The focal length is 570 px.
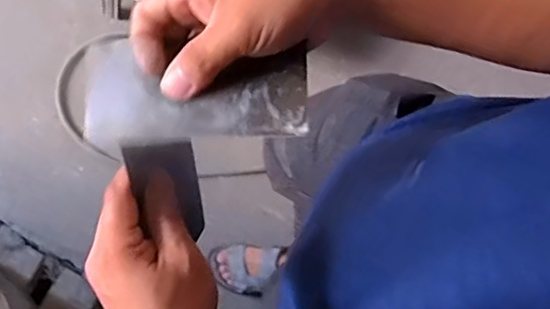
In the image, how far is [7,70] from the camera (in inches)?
51.26

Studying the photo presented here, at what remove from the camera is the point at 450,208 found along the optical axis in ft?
1.046

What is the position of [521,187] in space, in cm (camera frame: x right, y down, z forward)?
(11.2, 1.4, 28.5)

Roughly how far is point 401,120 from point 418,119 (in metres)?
0.017

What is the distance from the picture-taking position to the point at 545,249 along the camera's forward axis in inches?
10.25

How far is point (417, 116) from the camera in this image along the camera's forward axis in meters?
0.511

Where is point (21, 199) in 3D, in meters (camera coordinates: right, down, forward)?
(-0.592, 0.108, 1.283)

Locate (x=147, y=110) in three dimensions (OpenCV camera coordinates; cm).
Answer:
(-7.2, -2.5, 31.8)

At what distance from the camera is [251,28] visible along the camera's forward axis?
299 millimetres

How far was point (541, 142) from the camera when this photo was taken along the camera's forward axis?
0.296m

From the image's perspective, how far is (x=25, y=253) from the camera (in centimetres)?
130.3

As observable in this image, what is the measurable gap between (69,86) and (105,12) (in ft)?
0.663

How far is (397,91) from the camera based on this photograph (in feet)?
2.115

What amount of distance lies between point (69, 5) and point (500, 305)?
1286mm

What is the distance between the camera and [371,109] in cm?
64.2

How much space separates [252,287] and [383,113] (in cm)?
75.3

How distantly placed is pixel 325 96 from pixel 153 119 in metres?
0.480
